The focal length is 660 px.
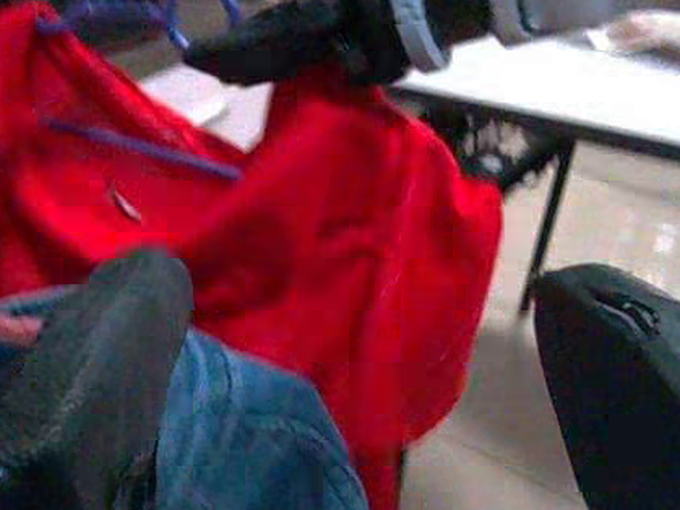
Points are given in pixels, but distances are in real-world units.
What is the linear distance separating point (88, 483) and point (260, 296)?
0.271 m

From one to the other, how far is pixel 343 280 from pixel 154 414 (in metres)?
0.245

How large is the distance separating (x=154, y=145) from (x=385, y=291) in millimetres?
143

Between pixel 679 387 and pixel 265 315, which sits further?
pixel 265 315

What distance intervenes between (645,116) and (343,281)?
320 mm

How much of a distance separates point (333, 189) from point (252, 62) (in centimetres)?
6.9

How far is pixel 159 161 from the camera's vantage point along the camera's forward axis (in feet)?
1.137

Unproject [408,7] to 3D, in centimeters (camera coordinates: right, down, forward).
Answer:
(2.6, -9.6, 25.8)

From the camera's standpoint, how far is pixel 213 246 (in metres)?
0.322

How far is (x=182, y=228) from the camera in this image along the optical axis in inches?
13.33

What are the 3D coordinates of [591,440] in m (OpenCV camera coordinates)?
(0.031, 0.023, 0.085)

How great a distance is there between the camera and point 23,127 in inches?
13.30

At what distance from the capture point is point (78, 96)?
0.345 m

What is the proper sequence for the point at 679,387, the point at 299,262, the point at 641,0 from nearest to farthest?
the point at 679,387 < the point at 641,0 < the point at 299,262

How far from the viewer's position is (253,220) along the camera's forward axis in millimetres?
314

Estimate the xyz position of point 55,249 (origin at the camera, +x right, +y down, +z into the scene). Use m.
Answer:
(-0.145, -0.003, 0.331)

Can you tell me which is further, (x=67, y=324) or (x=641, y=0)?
(x=641, y=0)

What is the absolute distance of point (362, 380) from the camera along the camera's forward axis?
332 mm

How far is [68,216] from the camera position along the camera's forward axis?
1.107ft

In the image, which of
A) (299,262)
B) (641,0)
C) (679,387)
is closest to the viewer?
(679,387)

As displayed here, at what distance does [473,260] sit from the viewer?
332 mm

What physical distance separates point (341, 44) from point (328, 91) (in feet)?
0.100

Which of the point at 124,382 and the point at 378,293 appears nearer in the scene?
the point at 124,382
